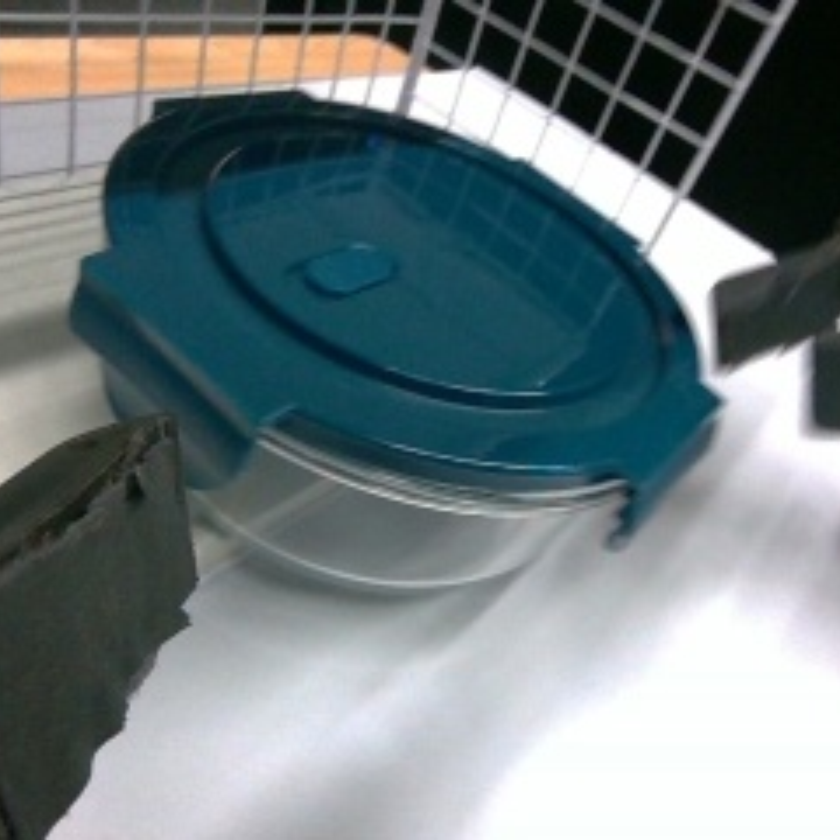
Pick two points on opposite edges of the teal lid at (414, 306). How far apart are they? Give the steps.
Real size ≈ 14.6 cm
Edges: (83, 269), (695, 339)
Apparent size = √((695 - 83)² + (339 - 269)²) = 616 px
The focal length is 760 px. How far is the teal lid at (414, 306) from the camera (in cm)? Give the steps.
Distance from the camera = focal length · real size / apparent size = 760 · 14.6 / 616 = 18.0 cm
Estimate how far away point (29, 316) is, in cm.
21.2
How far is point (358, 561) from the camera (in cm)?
20.7
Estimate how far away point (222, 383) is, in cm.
13.9
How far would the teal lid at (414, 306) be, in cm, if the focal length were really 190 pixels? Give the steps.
Distance from the camera = focal length · real size / apparent size = 190 · 14.6 / 616 = 4.5 cm
